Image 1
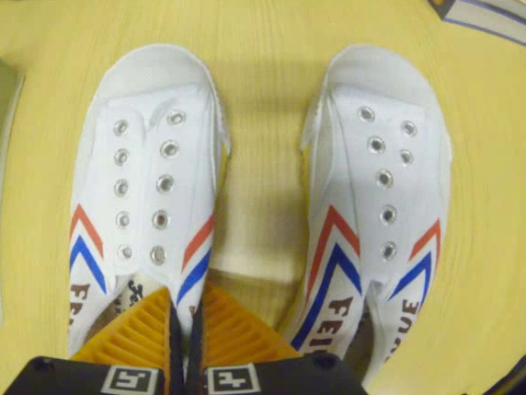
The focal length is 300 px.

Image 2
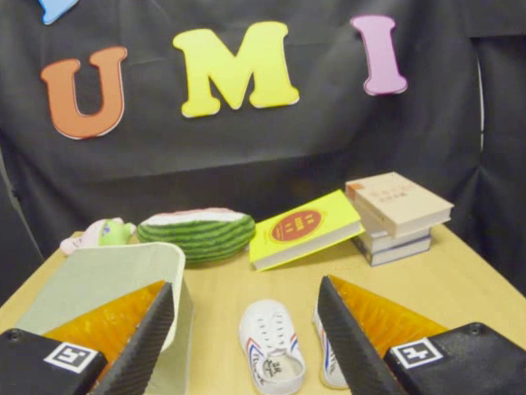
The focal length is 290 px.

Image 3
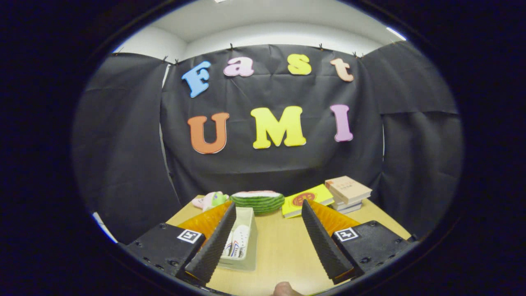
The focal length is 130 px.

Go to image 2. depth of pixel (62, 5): 0.60m
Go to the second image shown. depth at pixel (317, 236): 0.63m
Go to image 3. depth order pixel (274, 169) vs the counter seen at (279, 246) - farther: pixel (274, 169)
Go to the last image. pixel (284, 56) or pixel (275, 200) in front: pixel (275, 200)
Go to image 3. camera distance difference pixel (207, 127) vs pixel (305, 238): 0.50m
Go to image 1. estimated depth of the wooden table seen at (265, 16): 0.20m
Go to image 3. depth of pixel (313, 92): 0.74m
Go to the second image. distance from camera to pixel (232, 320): 0.54m
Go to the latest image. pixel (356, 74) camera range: 0.60m
